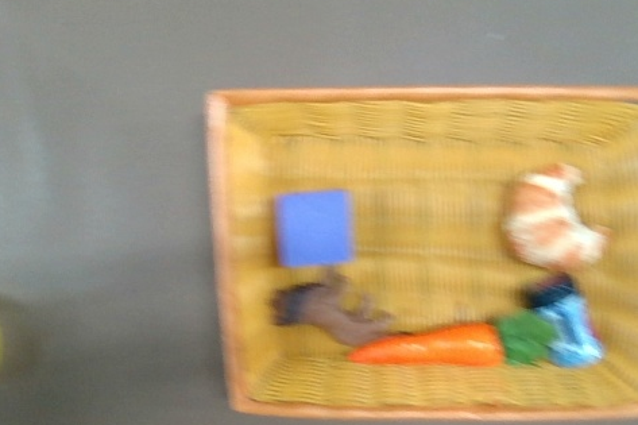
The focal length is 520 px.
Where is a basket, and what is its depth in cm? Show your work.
Position in the image: (428, 159)
Edge pixels: (446, 88), (446, 417)
Size in the image = 417 − 88 = 329 px
True size ≈ 28.4 cm
Depth = focal length × true size ÷ size in the image = 520 × 28.4 ÷ 329 = 44.9 cm
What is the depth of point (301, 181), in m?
0.502
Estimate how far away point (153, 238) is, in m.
0.513
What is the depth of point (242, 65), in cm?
49.5
